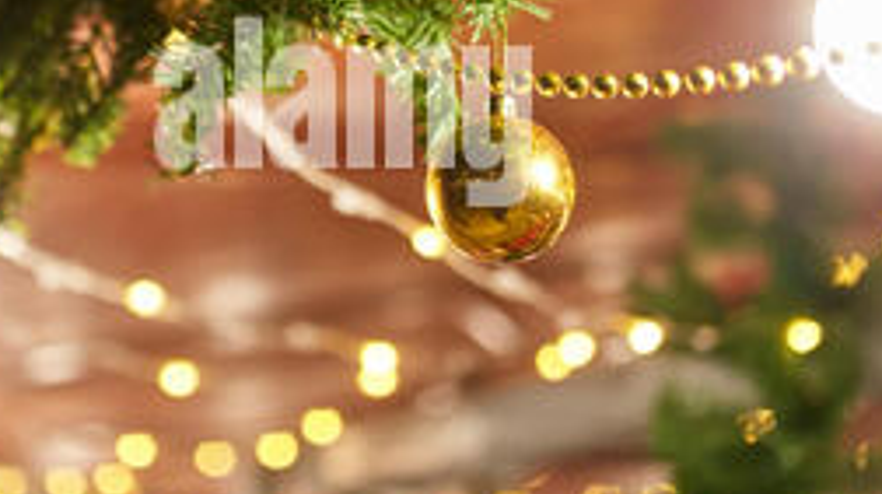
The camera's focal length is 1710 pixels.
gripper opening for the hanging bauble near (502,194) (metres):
0.063
